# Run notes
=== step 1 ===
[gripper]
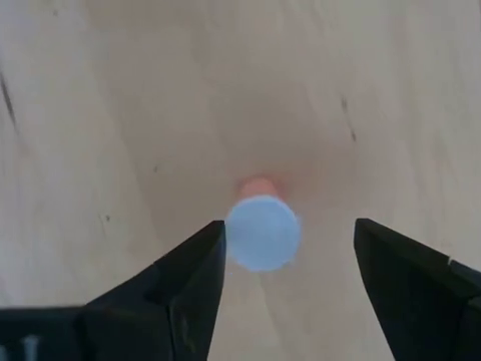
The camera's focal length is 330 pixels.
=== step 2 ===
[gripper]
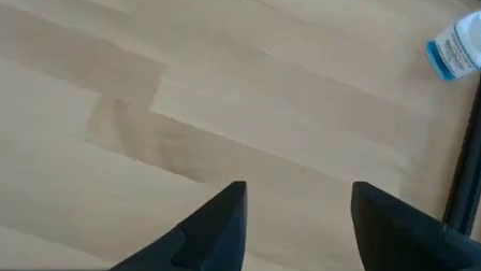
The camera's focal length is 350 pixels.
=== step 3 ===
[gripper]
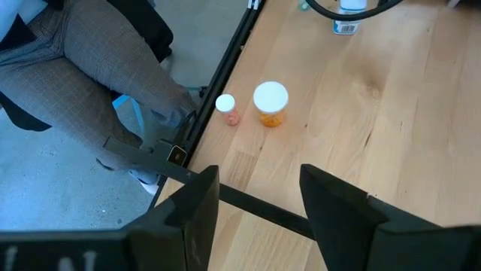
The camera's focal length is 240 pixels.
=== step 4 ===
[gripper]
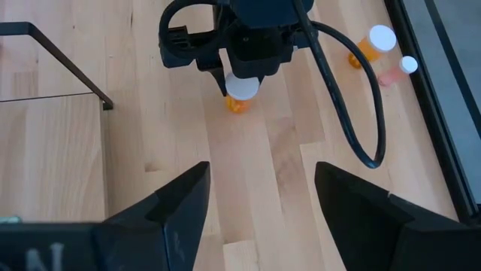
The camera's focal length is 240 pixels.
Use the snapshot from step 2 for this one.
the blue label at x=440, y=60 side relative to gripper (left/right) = right
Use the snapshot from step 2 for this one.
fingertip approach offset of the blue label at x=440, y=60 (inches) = 10.5
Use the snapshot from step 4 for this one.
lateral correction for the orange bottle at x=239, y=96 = left
